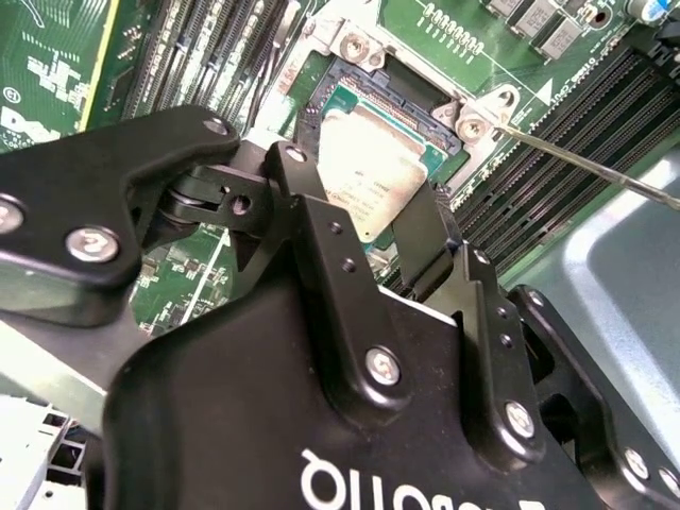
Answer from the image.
estimated 3D distance, point (309, 357) to the thin locking lever located at (585, 163) (cm)	8.5
camera range to point (475, 461) (cm)	7.1
the thin locking lever located at (585, 163) depth estimate (cm)	10.5
the cpu located at (367, 170) distance from viewpoint (cm)	14.7
point-to-point distance point (475, 461)–the cpu located at (367, 170) (cm)	10.1
